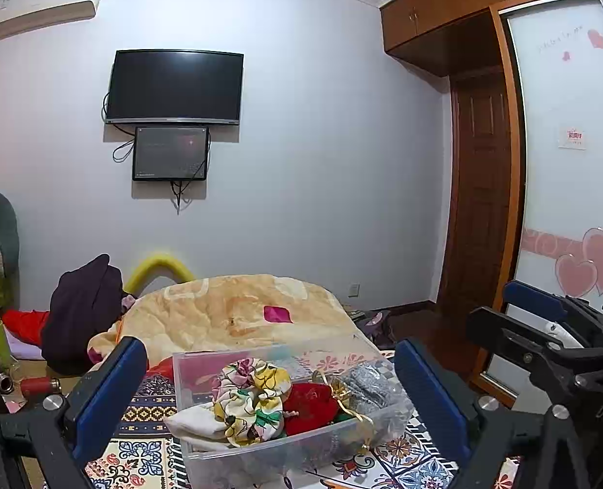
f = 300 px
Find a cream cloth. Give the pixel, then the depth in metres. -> [193, 422], 0.21 m
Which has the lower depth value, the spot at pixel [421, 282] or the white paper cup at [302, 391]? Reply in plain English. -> I can't spot any white paper cup.
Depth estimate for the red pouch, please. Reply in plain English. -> The image puts the red pouch at a depth of 0.27 m.
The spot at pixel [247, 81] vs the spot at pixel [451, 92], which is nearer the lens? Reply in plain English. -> Comparing the spot at pixel [247, 81] and the spot at pixel [451, 92], the smaller distance from the camera belongs to the spot at pixel [247, 81].
